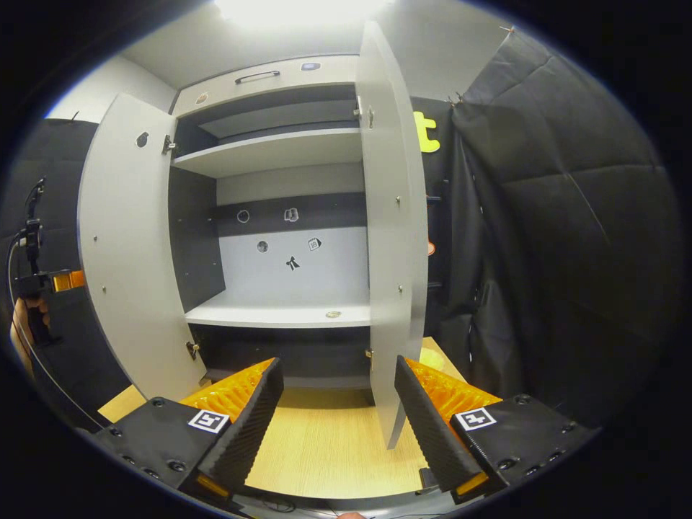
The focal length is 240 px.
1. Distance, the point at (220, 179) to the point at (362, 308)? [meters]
0.670 m
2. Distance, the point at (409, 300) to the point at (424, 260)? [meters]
0.043 m
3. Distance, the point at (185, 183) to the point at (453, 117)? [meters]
1.275 m
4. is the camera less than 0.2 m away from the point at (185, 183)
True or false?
false
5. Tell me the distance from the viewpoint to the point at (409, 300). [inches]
Somewhere near 7.8 in.
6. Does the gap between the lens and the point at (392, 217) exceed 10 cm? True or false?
true
